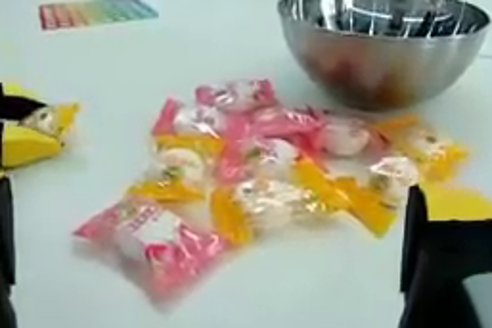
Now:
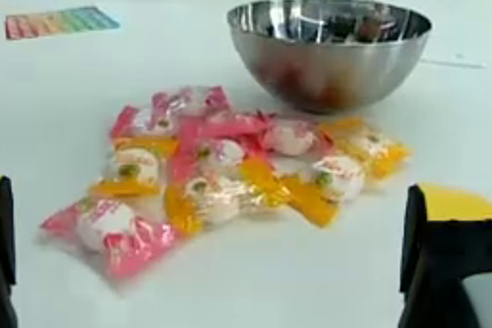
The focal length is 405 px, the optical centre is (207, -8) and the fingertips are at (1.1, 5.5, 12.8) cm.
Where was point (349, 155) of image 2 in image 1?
[408, 156]
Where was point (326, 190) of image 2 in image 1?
[385, 195]
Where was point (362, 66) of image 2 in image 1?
[420, 60]
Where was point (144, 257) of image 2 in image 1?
[190, 270]
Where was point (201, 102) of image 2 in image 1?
[249, 97]
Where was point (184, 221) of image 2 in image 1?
[234, 230]
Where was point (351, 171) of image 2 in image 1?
[410, 174]
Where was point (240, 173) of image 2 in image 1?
[293, 176]
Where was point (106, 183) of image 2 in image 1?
[147, 186]
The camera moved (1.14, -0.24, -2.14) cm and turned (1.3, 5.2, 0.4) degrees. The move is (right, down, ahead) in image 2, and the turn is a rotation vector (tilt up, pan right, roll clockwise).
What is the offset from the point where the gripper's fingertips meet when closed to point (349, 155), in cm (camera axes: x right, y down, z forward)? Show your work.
Match in image 1: (408, 156)
Lens distortion: too large to triangulate
Estimated depth ≈ 25.9 cm
Right of the camera ≈ 10.1 cm
Down from the camera ≈ 11.6 cm
From the fingertips = (right, down, depth) − fingertips = (10.1, 11.6, 25.9) − (1.1, 5.5, 12.8) = (9.0, 6.1, 13.1) cm
Would closing now pinch that exact spot? no
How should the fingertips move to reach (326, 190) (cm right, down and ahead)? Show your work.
Match in image 1: (385, 195)
Lens distortion: too large to triangulate
Estimated depth ≈ 22.8 cm
Right of the camera ≈ 7.6 cm
Down from the camera ≈ 12.6 cm
From the fingertips = (right, down, depth) − fingertips = (7.6, 12.6, 22.8) − (1.1, 5.5, 12.8) = (6.5, 7.1, 10.0) cm
Would closing now pinch that exact spot? no
